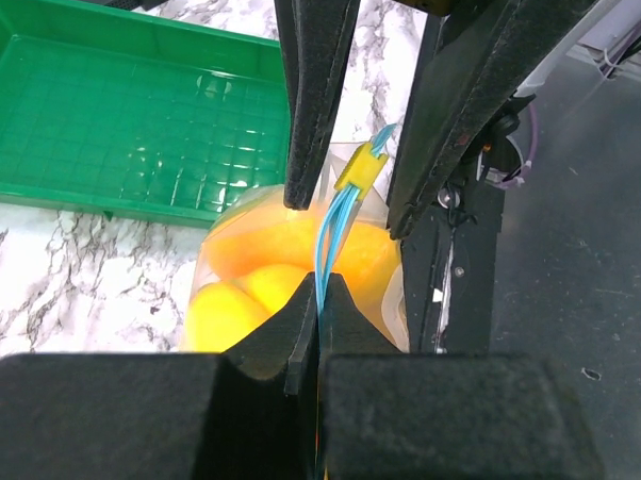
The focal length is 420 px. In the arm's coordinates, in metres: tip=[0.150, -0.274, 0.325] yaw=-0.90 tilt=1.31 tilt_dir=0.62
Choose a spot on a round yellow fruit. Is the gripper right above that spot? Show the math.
Round yellow fruit: at (224, 315)
Spot straight below the gripper: (279, 374)
Error right in the image ≈ -0.037 m
Error up in the image ≈ -0.004 m
Image right, in the arm's axes = (cos(yaw), sin(yaw)) = (cos(-0.90), sin(-0.90)) = (0.622, -0.783)
Image up, in the arm's axes = (-sin(yaw), cos(yaw)) = (0.783, 0.622)
Move = error right × image right + error up × image up = -0.037 × (0.622, -0.783) + (-0.004) × (0.783, 0.622) = (-0.026, 0.026) m
Goal = tip + move = (0.150, -0.274) + (-0.026, 0.026) = (0.124, -0.248) m
Distance to move = √((-0.026)² + 0.026²) = 0.037 m
Lined up (within 0.02 m)? 0.037 ≥ 0.02, so no
